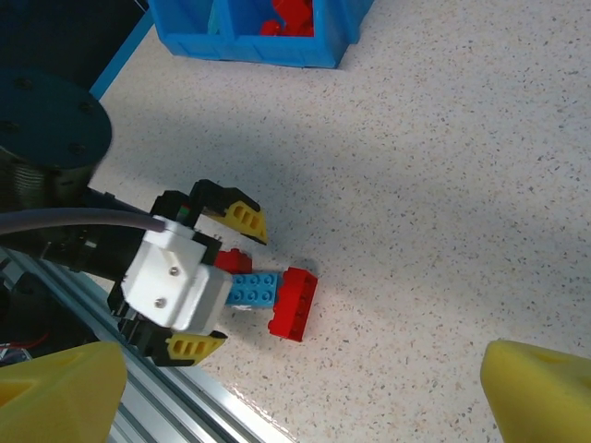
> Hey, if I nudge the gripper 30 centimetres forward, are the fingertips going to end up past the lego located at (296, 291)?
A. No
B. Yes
B
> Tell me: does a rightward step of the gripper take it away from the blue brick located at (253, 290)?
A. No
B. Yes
B
